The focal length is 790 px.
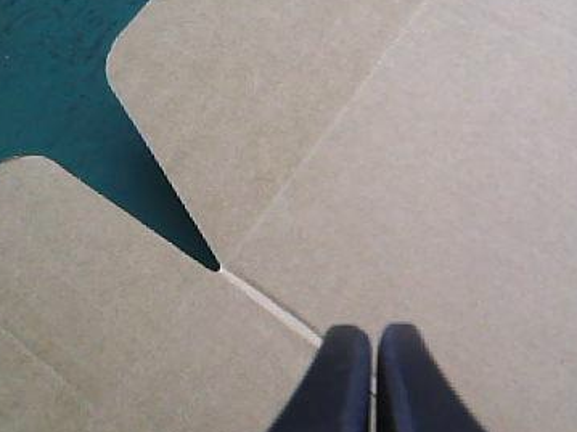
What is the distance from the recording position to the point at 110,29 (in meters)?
0.378

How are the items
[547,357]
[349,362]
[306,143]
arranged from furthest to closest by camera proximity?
[306,143], [547,357], [349,362]

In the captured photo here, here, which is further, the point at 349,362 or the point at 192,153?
the point at 192,153

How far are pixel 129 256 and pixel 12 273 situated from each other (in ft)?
0.138

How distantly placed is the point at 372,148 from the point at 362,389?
175 mm

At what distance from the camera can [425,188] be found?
0.258 m

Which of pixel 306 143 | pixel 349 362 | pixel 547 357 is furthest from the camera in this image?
pixel 306 143

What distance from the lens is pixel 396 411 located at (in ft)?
0.305

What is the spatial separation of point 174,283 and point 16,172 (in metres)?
0.075

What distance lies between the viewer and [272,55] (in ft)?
0.944

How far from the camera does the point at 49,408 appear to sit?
267 mm

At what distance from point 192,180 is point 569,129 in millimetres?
130

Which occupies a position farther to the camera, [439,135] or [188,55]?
[188,55]

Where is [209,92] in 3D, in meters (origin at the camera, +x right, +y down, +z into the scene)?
(-0.029, -0.045, 0.290)

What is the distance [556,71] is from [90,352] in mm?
179

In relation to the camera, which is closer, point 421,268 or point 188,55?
point 421,268

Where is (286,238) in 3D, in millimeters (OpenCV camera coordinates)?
(0, 7, 266)

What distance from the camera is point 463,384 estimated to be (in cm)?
23.7

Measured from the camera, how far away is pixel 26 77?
14.34 inches

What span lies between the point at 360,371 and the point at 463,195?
0.529ft

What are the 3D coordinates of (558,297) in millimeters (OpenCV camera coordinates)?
(82, 25, 237)

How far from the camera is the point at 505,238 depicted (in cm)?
24.7

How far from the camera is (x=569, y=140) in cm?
25.0
